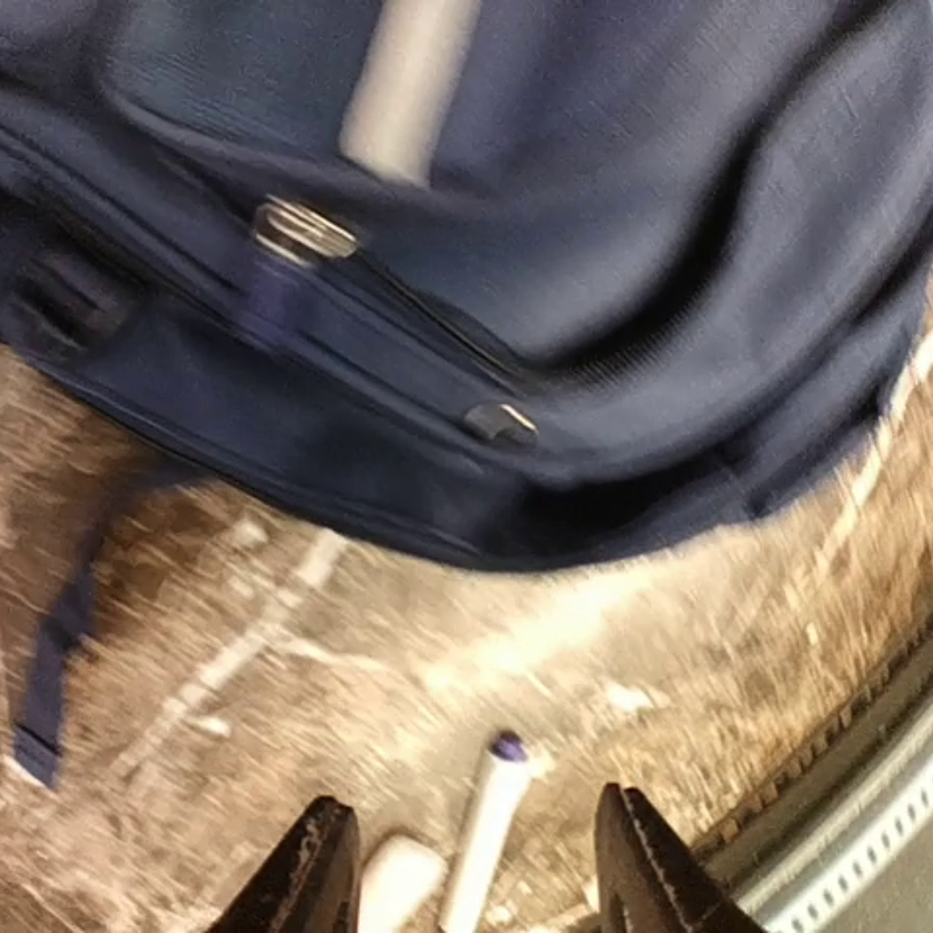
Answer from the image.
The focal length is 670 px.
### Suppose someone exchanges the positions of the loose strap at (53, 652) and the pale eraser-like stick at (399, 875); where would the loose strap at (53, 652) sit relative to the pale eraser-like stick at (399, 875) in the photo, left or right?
right

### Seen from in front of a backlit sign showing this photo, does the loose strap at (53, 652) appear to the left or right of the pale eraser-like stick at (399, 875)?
left

